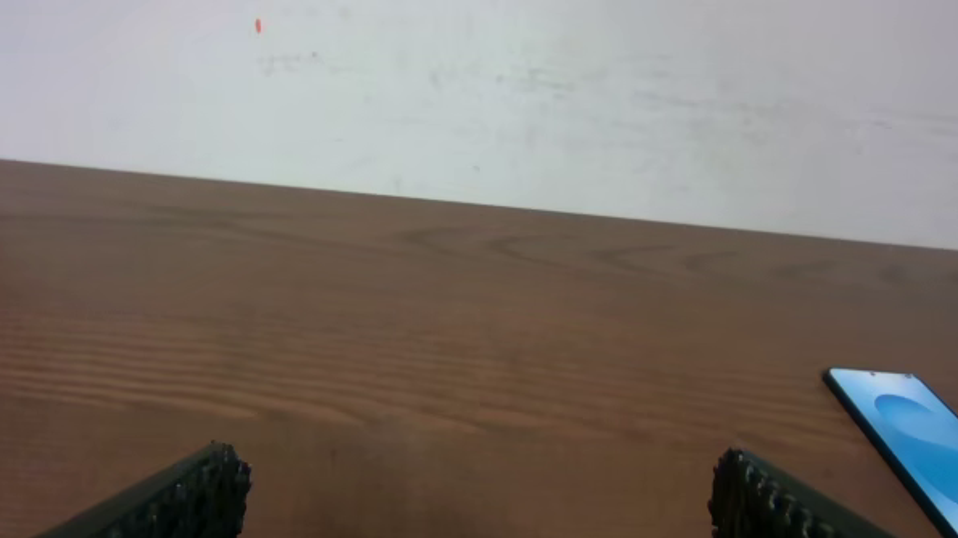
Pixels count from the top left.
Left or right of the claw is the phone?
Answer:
right
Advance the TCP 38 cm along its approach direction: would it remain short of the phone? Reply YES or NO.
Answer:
NO.
